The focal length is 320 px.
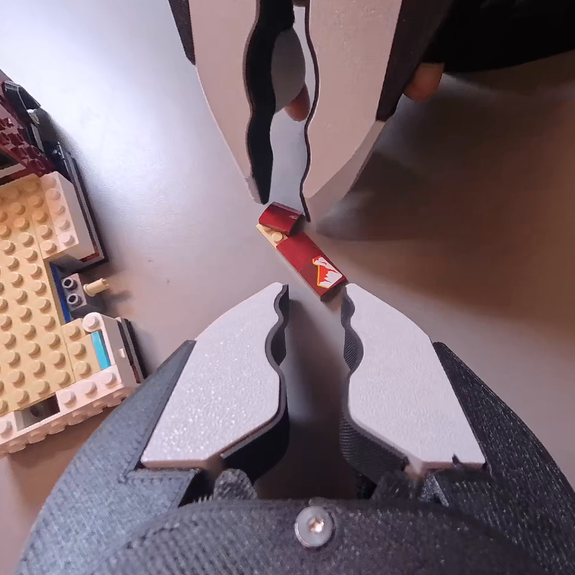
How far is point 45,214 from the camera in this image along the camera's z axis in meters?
0.153

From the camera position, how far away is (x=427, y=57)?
4.17 inches

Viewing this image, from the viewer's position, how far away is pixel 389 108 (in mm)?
101

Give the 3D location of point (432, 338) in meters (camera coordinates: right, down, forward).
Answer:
(0.066, 0.023, 0.135)

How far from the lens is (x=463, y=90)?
175mm

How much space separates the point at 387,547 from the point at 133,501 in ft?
0.144

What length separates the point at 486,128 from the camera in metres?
0.166

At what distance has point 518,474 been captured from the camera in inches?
2.14

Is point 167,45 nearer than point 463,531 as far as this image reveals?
No

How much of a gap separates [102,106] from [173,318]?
13.3cm

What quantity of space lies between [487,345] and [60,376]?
175 mm

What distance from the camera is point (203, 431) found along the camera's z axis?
6.8cm

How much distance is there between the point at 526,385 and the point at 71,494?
0.156 meters

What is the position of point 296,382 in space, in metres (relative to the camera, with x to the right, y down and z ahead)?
(0.005, 0.042, 0.136)

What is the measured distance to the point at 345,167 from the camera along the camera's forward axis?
0.391 feet

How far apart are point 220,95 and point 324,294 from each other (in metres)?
0.087

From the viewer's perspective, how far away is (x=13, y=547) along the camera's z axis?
129 millimetres

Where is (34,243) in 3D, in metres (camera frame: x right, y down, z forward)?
(-0.107, -0.018, 0.149)

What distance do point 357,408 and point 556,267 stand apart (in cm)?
13.5
